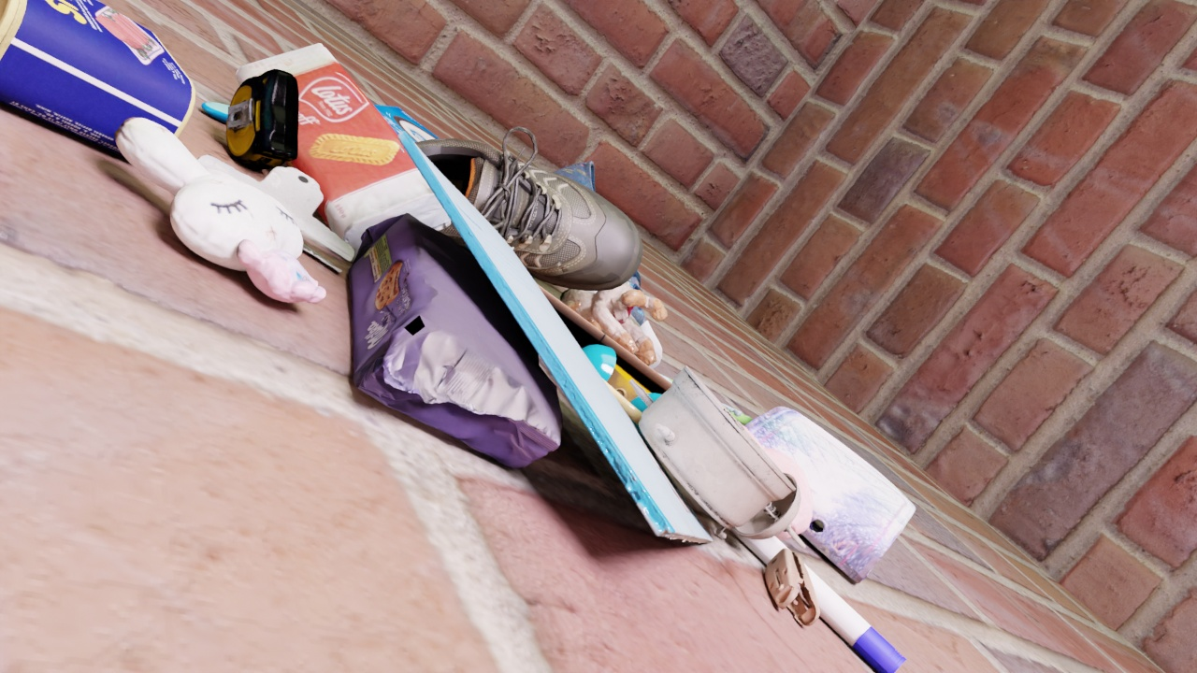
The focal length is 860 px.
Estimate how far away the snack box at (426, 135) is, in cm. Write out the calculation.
Opposite edges: (384, 104), (494, 158)
Actual size across the line of sight: about 13.2 cm
Size in pixels = sqrt((494 - 384)^2 + (158 - 104)^2) = 123 px
Depth = focal length * actual size / size in pixels = 860 * 13.2 / 123 = 92.3 cm
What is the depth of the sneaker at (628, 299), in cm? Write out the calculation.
Opposite edges: (558, 169), (656, 366)
Actual size across the line of sight: about 23.0 cm
Size in pixels = sqrt((656 - 558)^2 + (366 - 169)^2) = 220 px
Depth = focal length * actual size / size in pixels = 860 * 23.0 / 220 = 89.9 cm
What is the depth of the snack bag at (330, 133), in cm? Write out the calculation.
Opposite edges: (319, 44), (433, 228)
Actual size across the line of sight: about 15.8 cm
Size in pixels = sqrt((433 - 319)^2 + (228 - 44)^2) = 216 px
Depth = focal length * actual size / size in pixels = 860 * 15.8 / 216 = 62.9 cm
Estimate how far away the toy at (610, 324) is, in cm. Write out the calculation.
Opposite edges: (563, 292), (661, 359)
Actual size across the line of sight: about 11.3 cm
Size in pixels = sqrt((661 - 563)^2 + (359 - 292)^2) = 119 px
Depth = focal length * actual size / size in pixels = 860 * 11.3 / 119 = 81.7 cm
